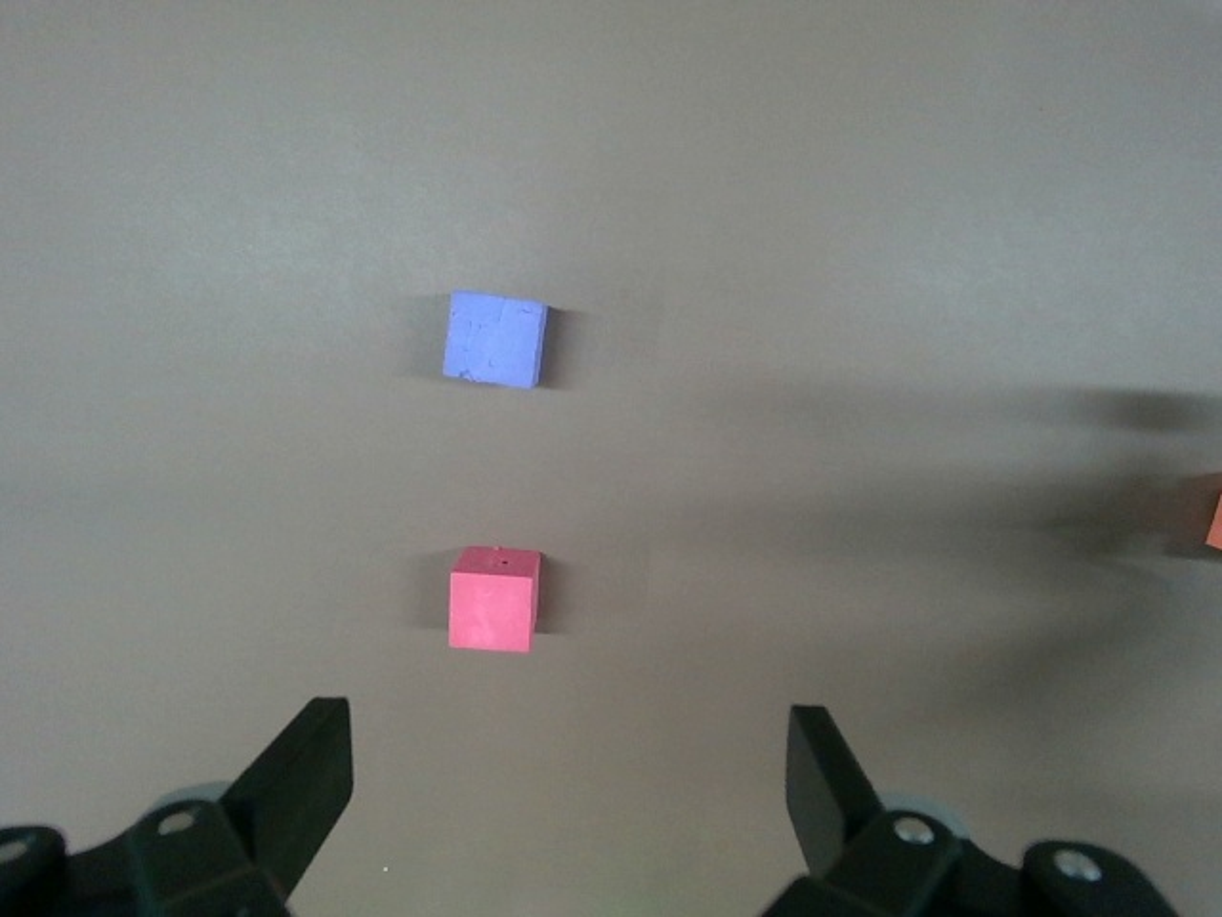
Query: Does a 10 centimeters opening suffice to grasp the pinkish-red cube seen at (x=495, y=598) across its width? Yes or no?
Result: Yes
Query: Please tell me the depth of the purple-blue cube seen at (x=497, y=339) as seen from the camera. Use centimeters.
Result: 50.2
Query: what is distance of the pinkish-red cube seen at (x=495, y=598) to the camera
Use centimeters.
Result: 54.1
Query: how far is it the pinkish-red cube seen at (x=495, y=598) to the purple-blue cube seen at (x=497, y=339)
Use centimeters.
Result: 18.7
